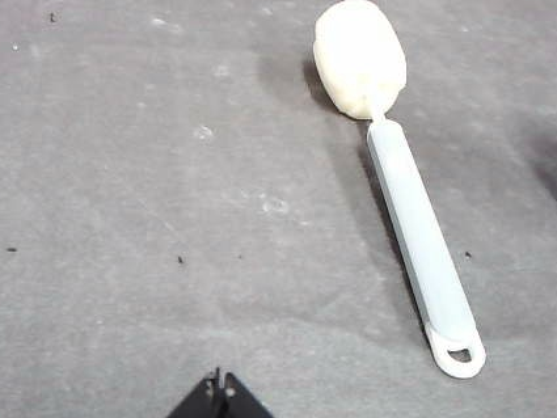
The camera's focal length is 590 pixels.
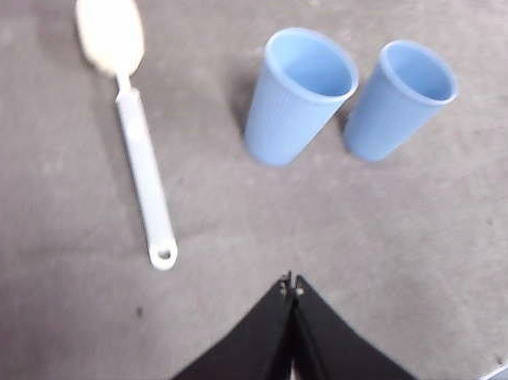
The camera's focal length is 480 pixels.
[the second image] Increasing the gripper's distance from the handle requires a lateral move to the right.
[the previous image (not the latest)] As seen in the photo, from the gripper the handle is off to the right.
